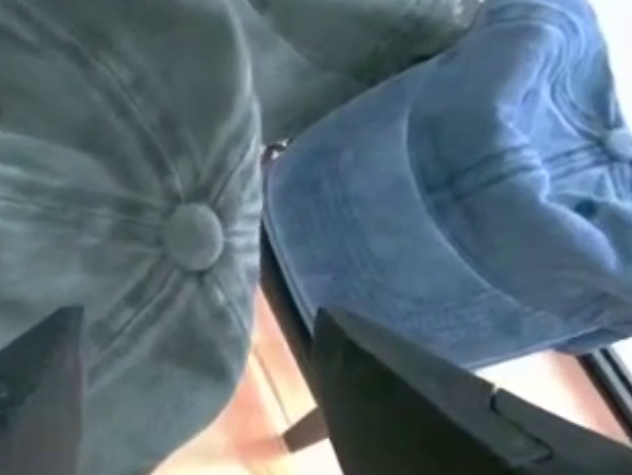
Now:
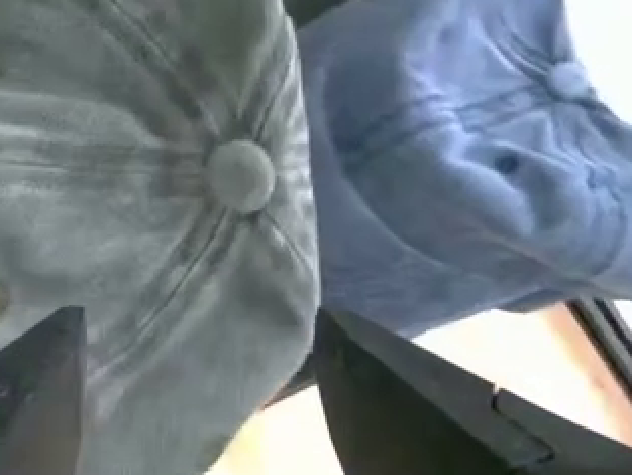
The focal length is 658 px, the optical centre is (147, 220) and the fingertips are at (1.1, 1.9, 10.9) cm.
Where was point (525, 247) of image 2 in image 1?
[605, 283]
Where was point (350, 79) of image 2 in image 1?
[437, 128]
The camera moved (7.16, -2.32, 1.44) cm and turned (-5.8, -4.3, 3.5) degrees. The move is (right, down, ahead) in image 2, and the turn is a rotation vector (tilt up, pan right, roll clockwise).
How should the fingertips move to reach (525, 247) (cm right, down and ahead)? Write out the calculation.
In image 1: (605, 283)
Lens distortion: small
With the camera's turn undone = (605, 283) rotated by (5.8, 4.3, -3.5) degrees = (682, 187)
Disparity in x = 682 − 525 = 157 px
Pixels from centre = 682 − 147 = 535 px
Depth = (focal length × move right − pixels from centre × move ahead) / disparity = (658 × 7.16 − 535 × 1.44) / 157 = (4711.28 − 770.4) / 157 = 3940.88 / 157 = 25.1 cm
Right of the camera ≈ 14.6 cm
Down from the camera ≈ 1.1 cm
From the fingertips = (right, down, depth) − fingertips = (14.6, 1.1, 25.1) − (1.1, 1.9, 10.9) = (13.5, -0.8, 14.2) cm
Would closing now pinch that exact spot? no
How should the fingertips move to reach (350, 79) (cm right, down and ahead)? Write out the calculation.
In image 1: (437, 128)
Lens distortion: small
With the camera's turn undone = (437, 128) rotated by (5.8, 4.3, -3.5) degrees = (496, 34)
Disparity in x = 496 − 350 = 146 px
Pixels from centre = 496 − 147 = 349 px
Depth = (focal length × move right − pixels from centre × move ahead) / disparity = (658 × 7.16 − 349 × 1.44) / 146 = (4711.28 − 502.56) / 146 = 4208.72 / 146 = 28.8 cm
Right of the camera = (x − centre x) × depth / focal length = (350 − 147) × 28.8 / 658 = 8.9 cm
Down from the camera = (y − centre y) × depth / focal length = (79 − 220) × 28.8 / 658 = -6.2 cm
From the fingertips = (right, down, depth) − fingertips = (8.9, -6.2, 28.8) − (1.1, 1.9, 10.9) = (7.8, -8.1, 17.9) cm
Would closing now pinch that exact spot? no
